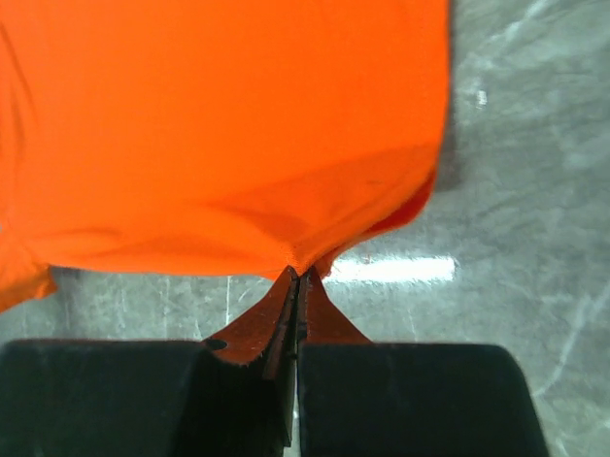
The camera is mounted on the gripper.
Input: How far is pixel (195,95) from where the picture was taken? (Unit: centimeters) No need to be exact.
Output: 28 cm
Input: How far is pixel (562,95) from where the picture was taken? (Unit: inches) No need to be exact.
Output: 7 in
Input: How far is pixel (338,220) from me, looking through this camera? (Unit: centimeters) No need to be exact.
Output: 23 cm
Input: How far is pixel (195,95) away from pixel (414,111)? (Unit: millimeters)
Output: 162 mm
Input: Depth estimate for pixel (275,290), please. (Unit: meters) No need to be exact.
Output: 0.11 m
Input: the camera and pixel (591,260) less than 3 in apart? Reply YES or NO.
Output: NO
